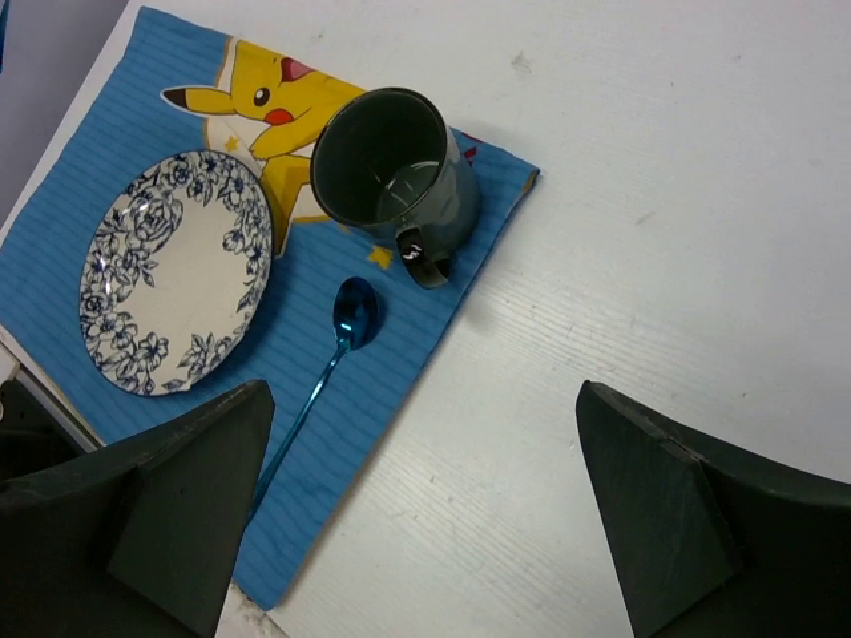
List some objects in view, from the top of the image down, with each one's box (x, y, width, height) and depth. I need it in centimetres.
1. blue Pikachu placemat: [0, 8, 537, 601]; 51.2 cm
2. dark green mug: [311, 88, 169, 200]; 37.8 cm
3. white floral plate: [80, 150, 193, 246]; 45.4 cm
4. blue spoon: [249, 278, 131, 243]; 35.8 cm

